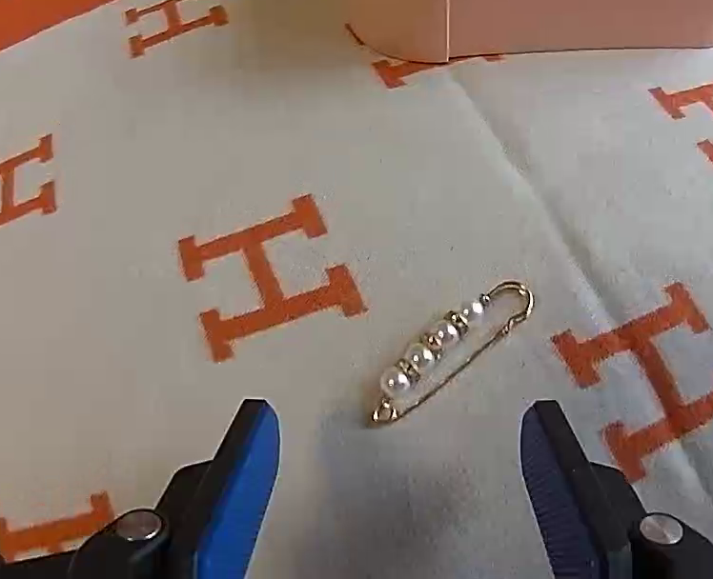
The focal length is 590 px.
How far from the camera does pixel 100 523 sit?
0.468 ft

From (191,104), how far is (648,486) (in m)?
0.20

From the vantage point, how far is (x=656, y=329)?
14.9 centimetres

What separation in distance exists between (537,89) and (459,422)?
121 mm

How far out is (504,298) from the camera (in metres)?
0.16

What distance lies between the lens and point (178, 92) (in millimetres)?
213

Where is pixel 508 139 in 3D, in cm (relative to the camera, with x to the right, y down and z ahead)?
(5.0, -4.9, 18.4)

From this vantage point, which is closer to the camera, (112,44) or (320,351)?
(320,351)

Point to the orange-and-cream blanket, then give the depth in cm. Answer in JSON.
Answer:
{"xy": [110, 289], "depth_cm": 17.6}

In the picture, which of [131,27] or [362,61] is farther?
[131,27]

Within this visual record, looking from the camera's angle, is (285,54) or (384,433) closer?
(384,433)

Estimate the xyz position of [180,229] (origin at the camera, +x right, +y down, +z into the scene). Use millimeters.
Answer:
(-57, -19, 183)

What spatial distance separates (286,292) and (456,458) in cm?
6.7

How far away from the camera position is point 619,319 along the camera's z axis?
0.15 m

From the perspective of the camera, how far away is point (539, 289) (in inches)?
6.26

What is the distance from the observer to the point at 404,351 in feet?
0.51

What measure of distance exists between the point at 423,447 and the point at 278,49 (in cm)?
16.1

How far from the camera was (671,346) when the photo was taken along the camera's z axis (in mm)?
146
